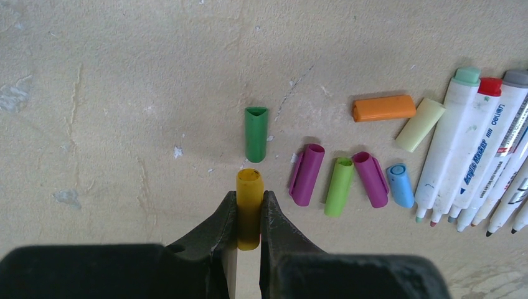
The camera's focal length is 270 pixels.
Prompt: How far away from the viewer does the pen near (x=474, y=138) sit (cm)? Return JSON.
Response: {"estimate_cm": 15.1}

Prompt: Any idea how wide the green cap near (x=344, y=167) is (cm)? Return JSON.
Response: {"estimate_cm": 1.3}

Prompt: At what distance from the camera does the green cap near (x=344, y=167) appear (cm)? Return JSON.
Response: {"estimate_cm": 16.1}

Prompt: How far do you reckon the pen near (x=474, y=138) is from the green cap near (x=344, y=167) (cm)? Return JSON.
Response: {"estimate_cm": 7.4}

